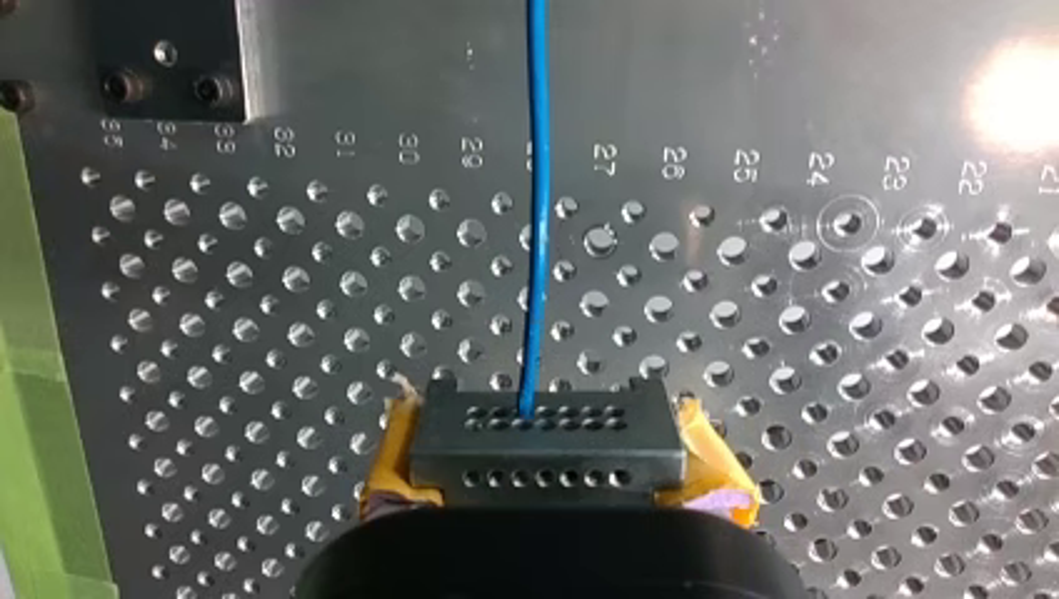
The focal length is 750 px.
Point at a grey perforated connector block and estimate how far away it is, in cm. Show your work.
Position in the image: (593, 455)
Edge pixels: (413, 445), (680, 442)
Size in pixels = sqrt((680 - 413)^2 + (445 - 442)^2) = 267 px
True size ≈ 4.0 cm
Depth = focal length * true size / size in pixels = 750 * 4.0 / 267 = 11.2 cm
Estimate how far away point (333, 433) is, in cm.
26.9
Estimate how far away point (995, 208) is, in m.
0.21
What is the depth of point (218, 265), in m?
0.25
